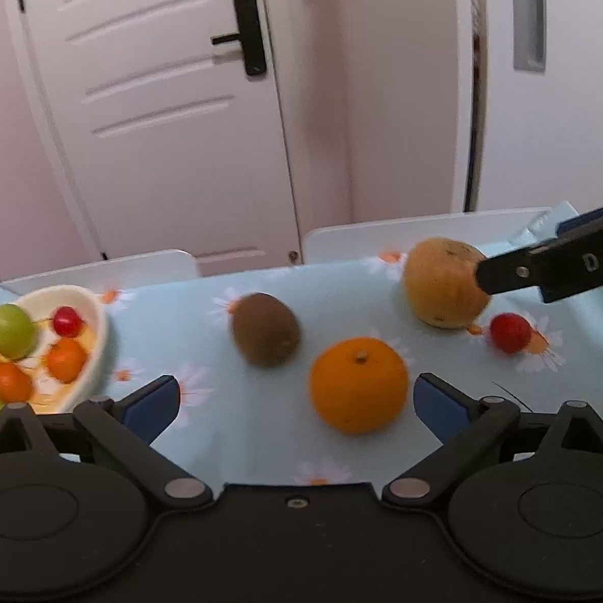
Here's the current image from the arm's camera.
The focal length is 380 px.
14 centimetres wide hole, the orange at (359,380) pass or not Answer: yes
What's the camera's distance to the orange at (359,380)? Answer: 21 centimetres
Quick one: depth of the brown fruit at (444,295)? Answer: 25 centimetres
the depth at the green fruit at (10,330)? Answer: 28 centimetres
